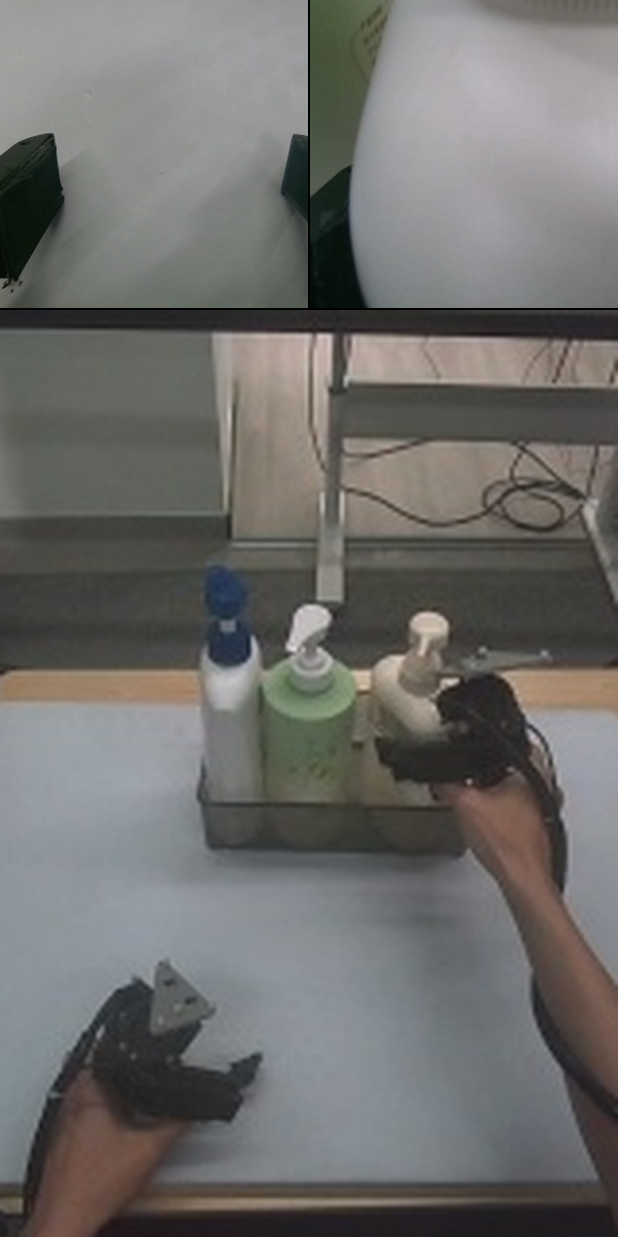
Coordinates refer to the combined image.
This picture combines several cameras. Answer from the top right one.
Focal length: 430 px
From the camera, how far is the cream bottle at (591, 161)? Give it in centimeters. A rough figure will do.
That's 5 cm.
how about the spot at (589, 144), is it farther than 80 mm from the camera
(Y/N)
N
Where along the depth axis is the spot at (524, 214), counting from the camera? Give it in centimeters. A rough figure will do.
Roughly 5 cm.
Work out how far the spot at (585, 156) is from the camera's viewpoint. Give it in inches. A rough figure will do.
Looks like 2 in.
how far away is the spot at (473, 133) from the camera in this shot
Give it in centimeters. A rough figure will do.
Its depth is about 6 cm.
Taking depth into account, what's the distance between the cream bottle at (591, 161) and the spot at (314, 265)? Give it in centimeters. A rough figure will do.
~5 cm
